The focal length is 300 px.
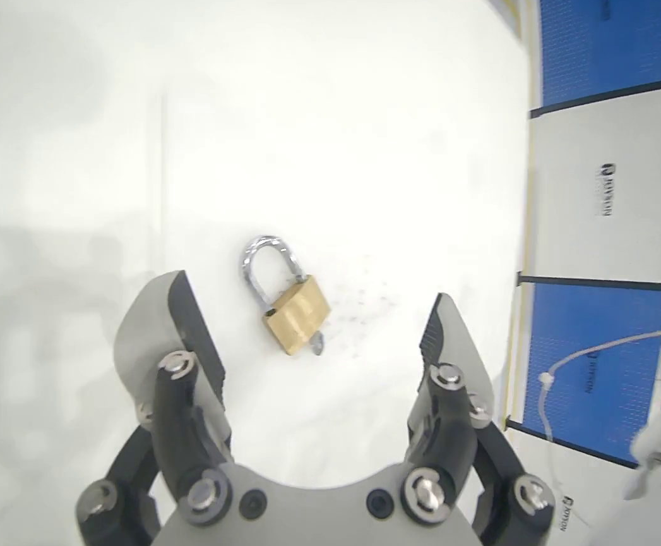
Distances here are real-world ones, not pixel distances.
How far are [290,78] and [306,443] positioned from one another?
0.850 ft

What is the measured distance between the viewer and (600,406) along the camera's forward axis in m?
2.574

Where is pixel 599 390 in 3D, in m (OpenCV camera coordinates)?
(2.449, 1.055, 2.573)

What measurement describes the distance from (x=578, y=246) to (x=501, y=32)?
9.589ft

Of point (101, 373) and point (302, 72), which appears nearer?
point (101, 373)

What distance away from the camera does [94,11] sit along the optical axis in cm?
12.1

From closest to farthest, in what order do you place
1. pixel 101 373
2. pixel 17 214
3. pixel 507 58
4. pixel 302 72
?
pixel 17 214 < pixel 101 373 < pixel 302 72 < pixel 507 58

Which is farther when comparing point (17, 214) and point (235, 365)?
point (235, 365)

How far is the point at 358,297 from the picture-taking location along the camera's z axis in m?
0.255

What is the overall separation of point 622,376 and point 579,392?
0.392 metres

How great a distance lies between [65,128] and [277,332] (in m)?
0.139

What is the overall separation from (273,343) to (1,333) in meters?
0.131

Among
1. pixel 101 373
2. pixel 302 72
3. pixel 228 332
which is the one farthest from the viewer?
pixel 302 72

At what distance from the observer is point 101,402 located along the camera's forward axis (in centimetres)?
13.3

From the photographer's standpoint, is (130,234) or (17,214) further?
(130,234)

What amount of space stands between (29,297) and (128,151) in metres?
0.074

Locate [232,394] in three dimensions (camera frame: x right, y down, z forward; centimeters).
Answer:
(-6.1, 7.5, 18.0)

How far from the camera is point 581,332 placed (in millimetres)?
2637

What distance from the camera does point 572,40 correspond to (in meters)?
2.401

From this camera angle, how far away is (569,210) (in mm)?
2638

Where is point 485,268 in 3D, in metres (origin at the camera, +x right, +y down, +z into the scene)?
(0.237, -0.006, 0.463)

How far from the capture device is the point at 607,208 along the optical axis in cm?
242.1

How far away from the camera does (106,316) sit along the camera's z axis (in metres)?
0.133
